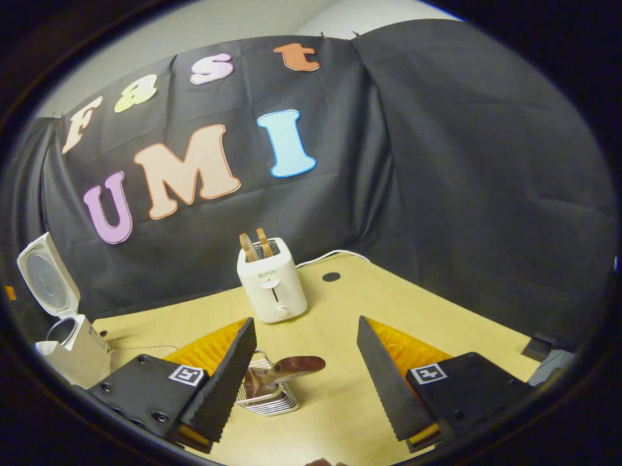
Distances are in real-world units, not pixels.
[request] How far is it from the spot at pixel (179, 106) over to the spot at pixel (317, 267)? Write numbers in words.
[reply] thirty-six inches
[request] How far is it from the spot at pixel (335, 347) over to the spot at pixel (175, 335)? Write numbers in words.
[reply] seventeen inches
[request] How far is it from the spot at pixel (278, 299) over to the spot at pixel (384, 380)? Write numbers in words.
[reply] fourteen inches
